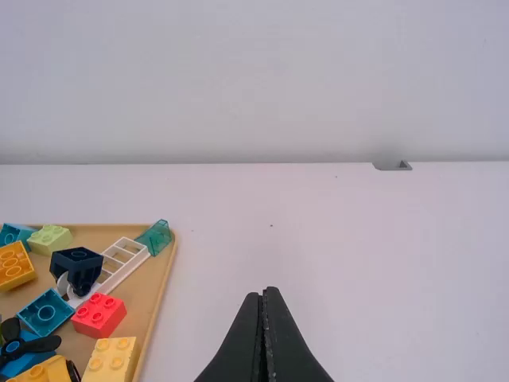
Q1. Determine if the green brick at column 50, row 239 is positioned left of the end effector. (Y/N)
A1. Y

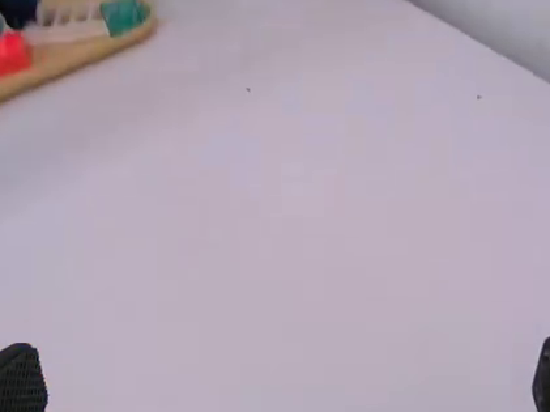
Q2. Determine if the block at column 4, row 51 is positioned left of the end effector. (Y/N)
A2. Y

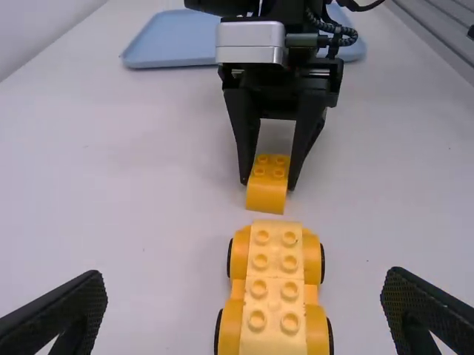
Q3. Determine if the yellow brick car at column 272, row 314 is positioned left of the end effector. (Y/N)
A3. N

